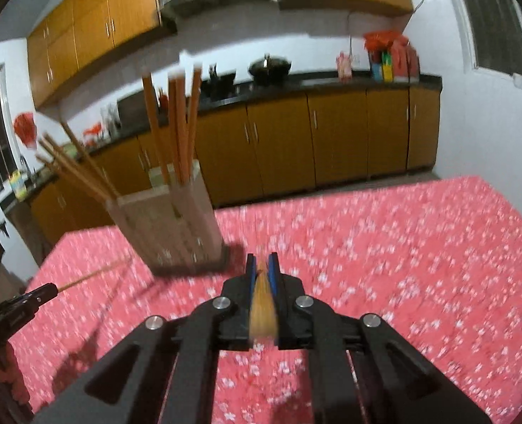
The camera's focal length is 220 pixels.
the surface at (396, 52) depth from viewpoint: 110 cm
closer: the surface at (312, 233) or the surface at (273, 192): the surface at (312, 233)
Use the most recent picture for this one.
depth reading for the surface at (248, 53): 144 cm
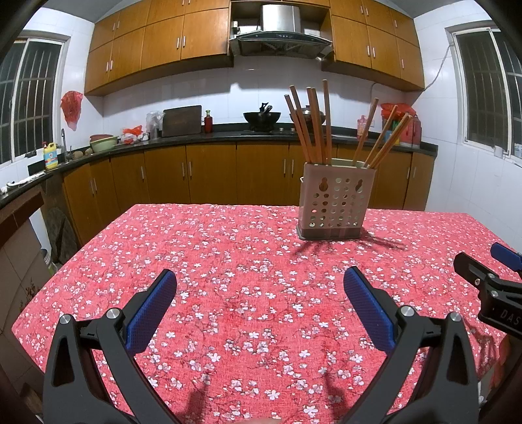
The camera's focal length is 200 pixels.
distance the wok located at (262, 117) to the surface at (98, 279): 151 cm
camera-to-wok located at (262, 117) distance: 146 cm
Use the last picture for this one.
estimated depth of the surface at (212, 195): 152 cm
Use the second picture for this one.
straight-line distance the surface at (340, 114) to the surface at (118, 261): 216 cm
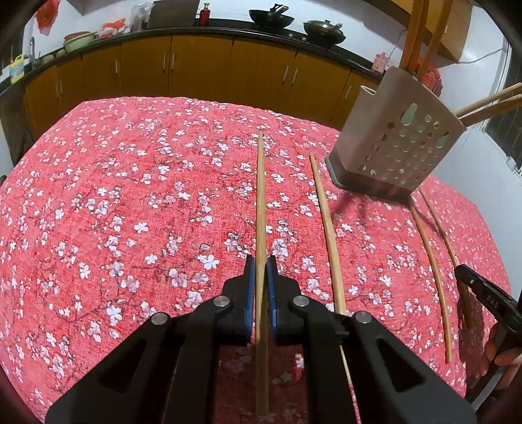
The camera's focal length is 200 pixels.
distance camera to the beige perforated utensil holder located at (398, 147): 16 cm
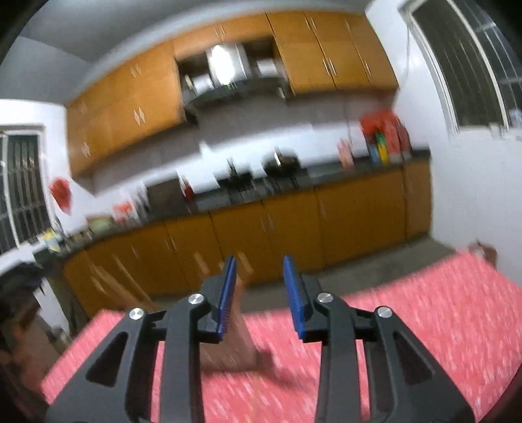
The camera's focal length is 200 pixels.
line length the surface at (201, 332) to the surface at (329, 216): 141 cm
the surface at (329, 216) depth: 138 cm
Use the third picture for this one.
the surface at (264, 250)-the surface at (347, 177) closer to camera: the surface at (264, 250)
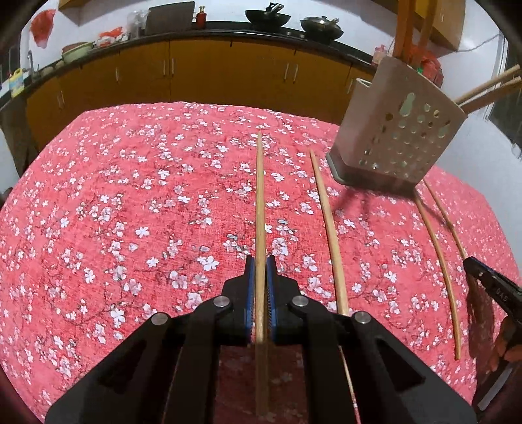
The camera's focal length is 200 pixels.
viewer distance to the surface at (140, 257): 12 cm
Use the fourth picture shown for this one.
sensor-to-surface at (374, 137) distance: 166 cm
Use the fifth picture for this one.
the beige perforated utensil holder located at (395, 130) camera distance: 15 cm
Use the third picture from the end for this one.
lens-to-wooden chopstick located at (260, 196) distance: 17 cm
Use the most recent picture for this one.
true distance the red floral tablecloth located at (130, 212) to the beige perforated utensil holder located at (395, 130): 24 cm
